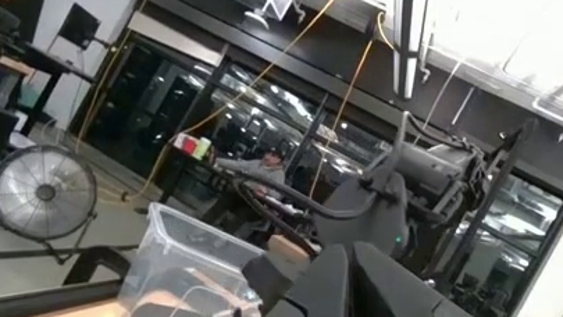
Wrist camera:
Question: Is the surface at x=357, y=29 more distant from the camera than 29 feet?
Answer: no

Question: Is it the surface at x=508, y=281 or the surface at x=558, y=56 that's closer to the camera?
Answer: the surface at x=558, y=56

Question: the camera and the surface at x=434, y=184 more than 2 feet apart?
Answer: no

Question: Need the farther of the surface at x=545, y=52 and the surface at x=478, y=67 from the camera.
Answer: the surface at x=478, y=67

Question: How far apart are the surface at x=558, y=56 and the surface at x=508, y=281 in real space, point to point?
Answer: 7.2 feet

